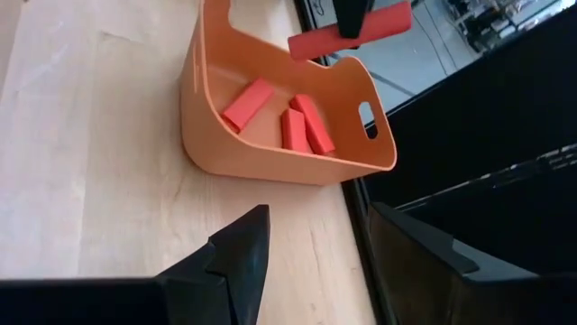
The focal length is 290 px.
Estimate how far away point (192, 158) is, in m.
0.233
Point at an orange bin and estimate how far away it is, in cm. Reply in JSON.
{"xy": [231, 58], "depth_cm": 28.9}
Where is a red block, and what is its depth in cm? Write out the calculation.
Pixel: (241, 111)
Edge pixels: (240, 95), (256, 112)
Size in pixels = sqrt((256 - 240)**2 + (112 - 95)**2) = 23 px
Actual size ~ 2.3 cm
Distance = focal length * actual size / size in pixels = 290 * 2.3 / 23 = 29.0 cm
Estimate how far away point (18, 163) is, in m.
0.171
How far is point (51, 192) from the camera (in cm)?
17.5
